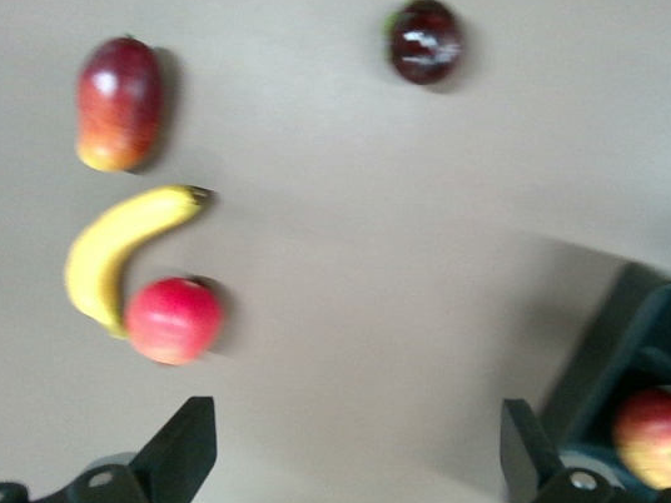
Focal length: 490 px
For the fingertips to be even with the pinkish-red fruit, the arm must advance 10 inches.
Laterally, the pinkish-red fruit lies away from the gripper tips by 7 inches left.
